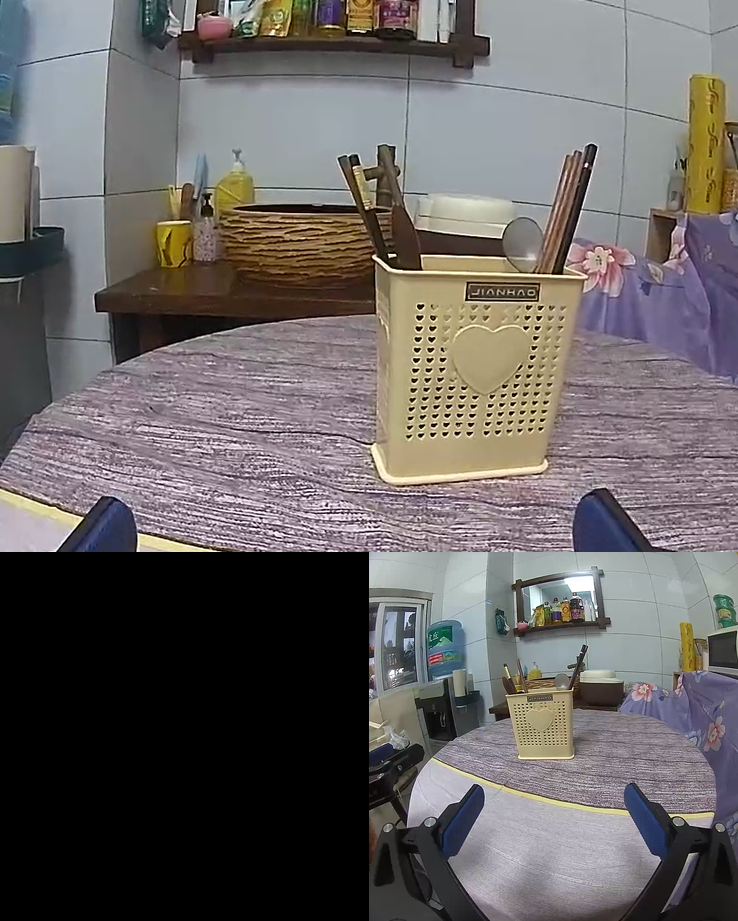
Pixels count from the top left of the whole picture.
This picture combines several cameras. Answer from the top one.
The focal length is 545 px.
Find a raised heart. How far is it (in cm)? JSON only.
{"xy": [476, 368], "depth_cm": 35.8}
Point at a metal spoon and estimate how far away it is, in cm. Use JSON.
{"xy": [522, 245], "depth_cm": 39.7}
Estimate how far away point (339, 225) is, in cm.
94.4
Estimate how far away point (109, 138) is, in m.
0.94
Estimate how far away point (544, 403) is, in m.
0.38
